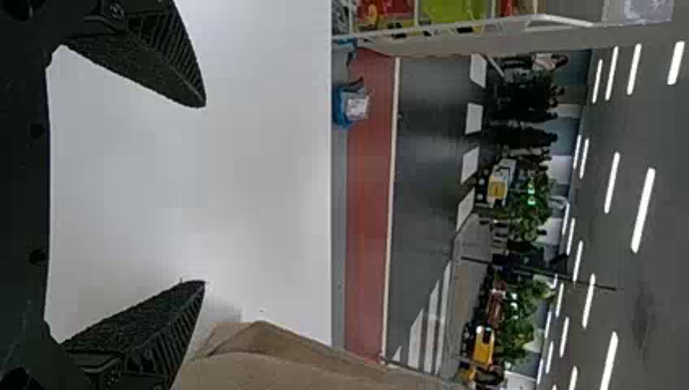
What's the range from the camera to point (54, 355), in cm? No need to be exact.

9

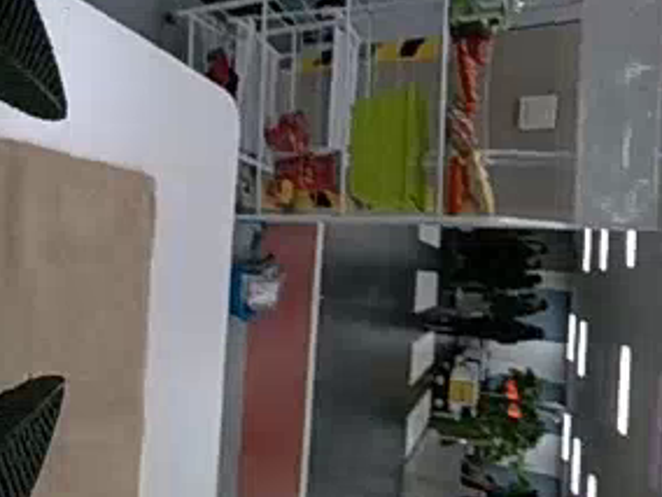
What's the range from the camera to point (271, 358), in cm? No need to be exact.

278

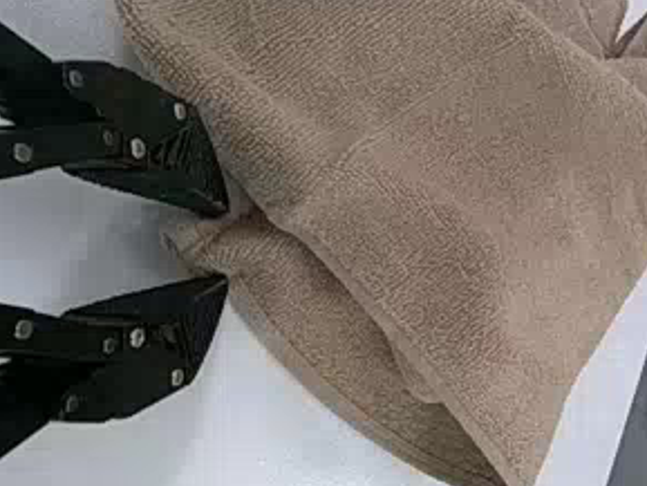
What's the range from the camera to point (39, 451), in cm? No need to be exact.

19

